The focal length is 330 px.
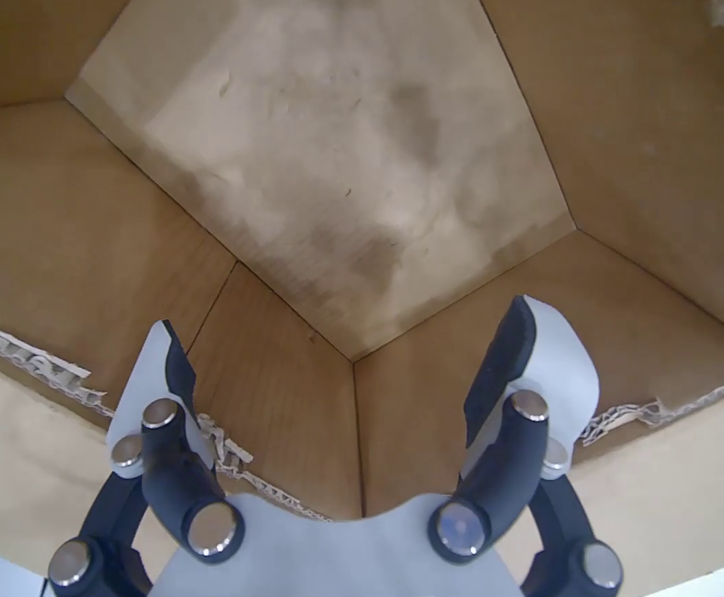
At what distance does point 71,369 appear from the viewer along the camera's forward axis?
115mm

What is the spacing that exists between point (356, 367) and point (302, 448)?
0.12 m

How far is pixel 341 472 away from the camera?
218 mm

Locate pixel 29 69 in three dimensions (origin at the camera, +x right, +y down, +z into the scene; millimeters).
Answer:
(-164, -113, 145)

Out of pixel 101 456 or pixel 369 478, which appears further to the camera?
pixel 369 478

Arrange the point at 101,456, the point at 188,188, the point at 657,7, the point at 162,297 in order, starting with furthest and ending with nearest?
the point at 188,188 > the point at 162,297 > the point at 101,456 > the point at 657,7

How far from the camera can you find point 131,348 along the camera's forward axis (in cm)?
14.4

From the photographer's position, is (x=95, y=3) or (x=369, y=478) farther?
(x=369, y=478)

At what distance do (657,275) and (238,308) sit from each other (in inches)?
10.15

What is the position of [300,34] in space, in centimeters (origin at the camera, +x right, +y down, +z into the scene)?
(-3.6, -14.9, 18.3)

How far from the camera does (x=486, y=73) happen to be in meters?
0.20

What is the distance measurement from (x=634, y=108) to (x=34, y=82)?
28.3cm

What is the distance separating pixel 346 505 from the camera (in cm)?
20.7

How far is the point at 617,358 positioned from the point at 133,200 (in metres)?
0.29

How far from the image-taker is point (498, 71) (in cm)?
20.1

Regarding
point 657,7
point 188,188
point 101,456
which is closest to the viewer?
point 657,7

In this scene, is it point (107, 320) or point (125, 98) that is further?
point (125, 98)

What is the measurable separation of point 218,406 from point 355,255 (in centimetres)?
14.4

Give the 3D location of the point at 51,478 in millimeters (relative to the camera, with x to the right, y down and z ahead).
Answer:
(-124, 73, 124)

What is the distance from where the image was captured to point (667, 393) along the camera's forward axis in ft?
0.52

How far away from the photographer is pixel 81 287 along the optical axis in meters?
0.14

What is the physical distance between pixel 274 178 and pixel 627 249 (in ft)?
0.76

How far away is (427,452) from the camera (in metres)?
0.22
